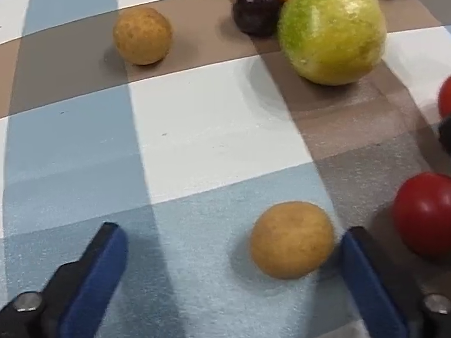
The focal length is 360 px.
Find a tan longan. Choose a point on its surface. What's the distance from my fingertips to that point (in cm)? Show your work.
Where the fingertips would meet: at (231, 229), depth ≈ 13.1 cm
Tan longan: at (291, 240), depth ≈ 12.0 cm
Ahead = object depth - fingertip depth = 12.0 - 13.1 = -1.1 cm
Right of the fingertips ≈ 2.1 cm
Down from the fingertips ≈ 0.1 cm
Distance = √(ahead² + right² + down²) = √((-1.1)² + 2.1² + 0.1²) = 2.4 cm
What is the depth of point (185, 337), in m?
0.12
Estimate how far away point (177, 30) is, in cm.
22.5
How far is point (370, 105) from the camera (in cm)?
19.2
